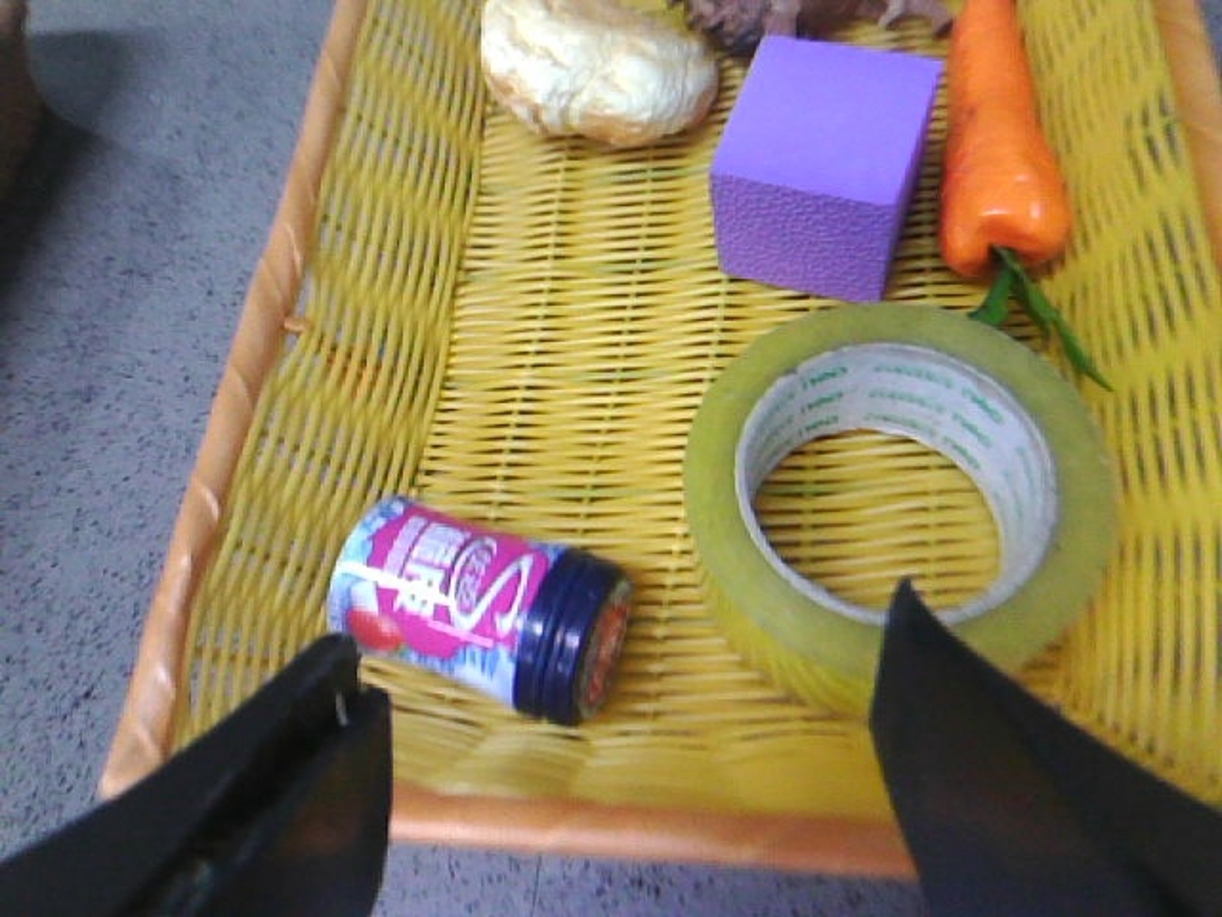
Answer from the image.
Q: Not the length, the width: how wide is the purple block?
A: 61 mm.
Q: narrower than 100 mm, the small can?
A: Yes.
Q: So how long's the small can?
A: 83 mm.
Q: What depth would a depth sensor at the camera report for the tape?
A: 275 mm.
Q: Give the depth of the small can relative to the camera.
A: 252 mm.
